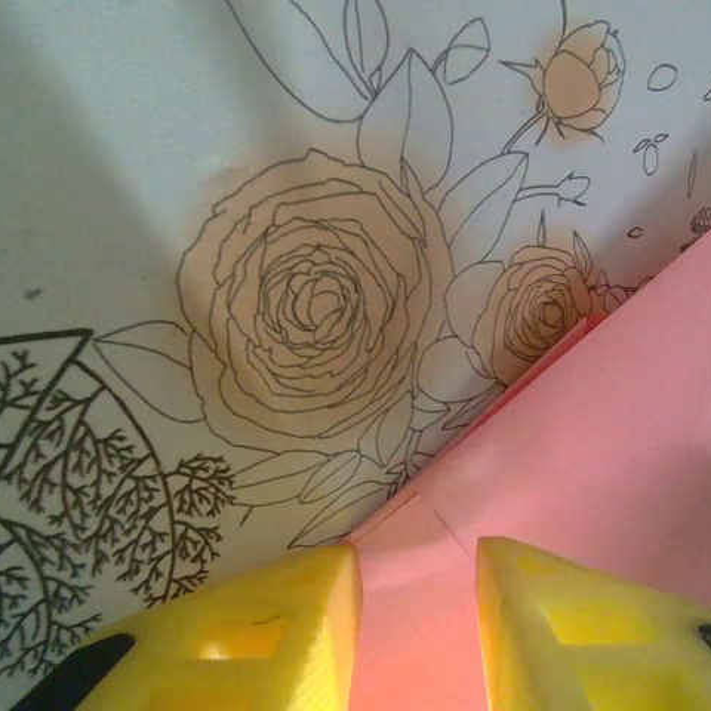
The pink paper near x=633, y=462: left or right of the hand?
The answer is right.
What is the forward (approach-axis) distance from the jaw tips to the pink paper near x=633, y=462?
Something like 3.4 centimeters.
